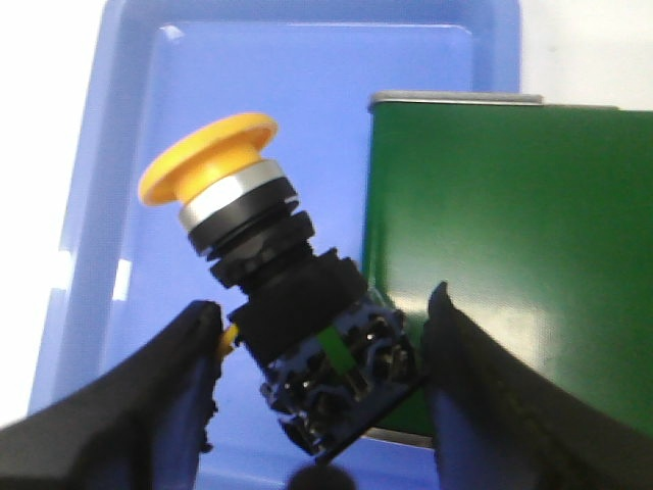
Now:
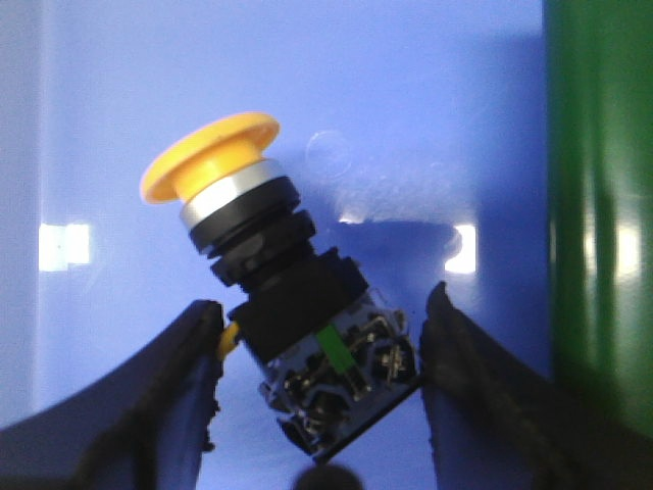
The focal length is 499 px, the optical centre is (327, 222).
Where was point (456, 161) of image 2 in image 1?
[363, 202]
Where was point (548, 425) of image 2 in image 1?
on the gripper
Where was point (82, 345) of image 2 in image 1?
[144, 283]
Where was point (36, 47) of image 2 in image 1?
[146, 115]
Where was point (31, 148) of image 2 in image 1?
[135, 170]
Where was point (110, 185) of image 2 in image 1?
hidden
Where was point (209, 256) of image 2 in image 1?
on the gripper
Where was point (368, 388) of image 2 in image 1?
moved
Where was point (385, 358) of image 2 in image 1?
moved
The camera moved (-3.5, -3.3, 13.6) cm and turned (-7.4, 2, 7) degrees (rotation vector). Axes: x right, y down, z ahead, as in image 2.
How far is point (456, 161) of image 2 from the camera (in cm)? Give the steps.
In image 1: (363, 202)
Lens distortion: small
Without the rotation = (363, 202) rotated by (7.4, -2, -7) degrees = (339, 134)
Shift in x = 339 − 456 = -117 px
Pixels from centre = 339 − 327 = 12 px
Depth = (focal length × move right − pixels from centre × move ahead) ÷ shift = (499 × (-3.5) − 12 × 13.6) ÷ (-117) = (-1746.5 − 163.2) ÷ (-117) = -1909.7 ÷ (-117) = 16.3 cm
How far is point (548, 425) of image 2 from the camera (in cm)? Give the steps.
In image 1: it moves with the camera, so can't triangulate
Depth ≈ 7.0 cm
